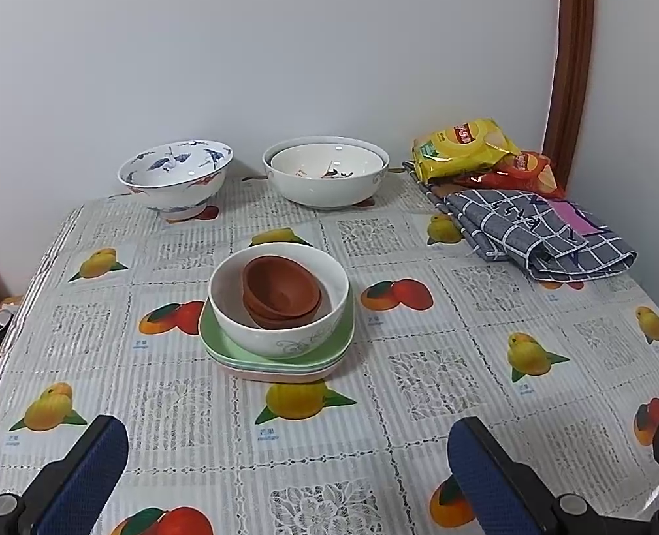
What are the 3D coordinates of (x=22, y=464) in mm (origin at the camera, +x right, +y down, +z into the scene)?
(-273, 172, 250)

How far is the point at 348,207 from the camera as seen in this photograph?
24.54 inches

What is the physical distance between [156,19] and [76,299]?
0.465m

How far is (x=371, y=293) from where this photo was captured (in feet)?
1.508

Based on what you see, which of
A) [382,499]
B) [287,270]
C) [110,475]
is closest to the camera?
[110,475]

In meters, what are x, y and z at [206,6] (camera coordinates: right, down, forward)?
(-0.186, -0.436, 0.536)

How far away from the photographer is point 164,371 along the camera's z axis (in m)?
0.356

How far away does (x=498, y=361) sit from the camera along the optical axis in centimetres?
38.1

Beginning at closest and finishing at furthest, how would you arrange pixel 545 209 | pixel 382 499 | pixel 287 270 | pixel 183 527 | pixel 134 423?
pixel 183 527, pixel 382 499, pixel 134 423, pixel 287 270, pixel 545 209

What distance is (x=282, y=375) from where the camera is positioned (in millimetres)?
338

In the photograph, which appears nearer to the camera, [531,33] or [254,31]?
[254,31]

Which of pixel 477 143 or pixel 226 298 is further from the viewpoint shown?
pixel 477 143

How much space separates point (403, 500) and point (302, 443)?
94 mm

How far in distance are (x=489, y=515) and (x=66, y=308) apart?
1.625 ft

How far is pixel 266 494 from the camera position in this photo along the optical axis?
266 mm

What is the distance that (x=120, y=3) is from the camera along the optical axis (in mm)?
492

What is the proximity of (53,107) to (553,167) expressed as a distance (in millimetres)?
1024

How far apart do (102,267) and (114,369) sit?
0.195 meters

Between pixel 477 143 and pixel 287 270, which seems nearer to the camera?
pixel 287 270

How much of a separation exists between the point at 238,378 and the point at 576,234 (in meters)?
0.523

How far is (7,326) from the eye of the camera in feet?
1.401

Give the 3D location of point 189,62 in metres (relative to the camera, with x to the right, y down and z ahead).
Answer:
(-0.222, -0.350, 0.584)

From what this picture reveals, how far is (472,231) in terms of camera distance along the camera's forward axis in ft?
1.762
